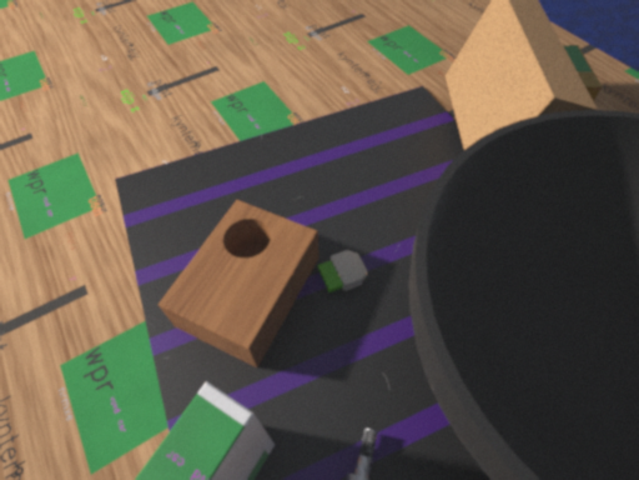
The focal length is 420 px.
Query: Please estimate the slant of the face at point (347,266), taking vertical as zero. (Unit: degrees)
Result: 90
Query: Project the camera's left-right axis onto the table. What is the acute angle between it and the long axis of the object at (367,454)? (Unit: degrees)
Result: 73
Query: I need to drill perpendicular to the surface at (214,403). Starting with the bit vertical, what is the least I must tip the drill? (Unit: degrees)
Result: 0
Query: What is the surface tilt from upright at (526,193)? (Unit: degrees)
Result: 32
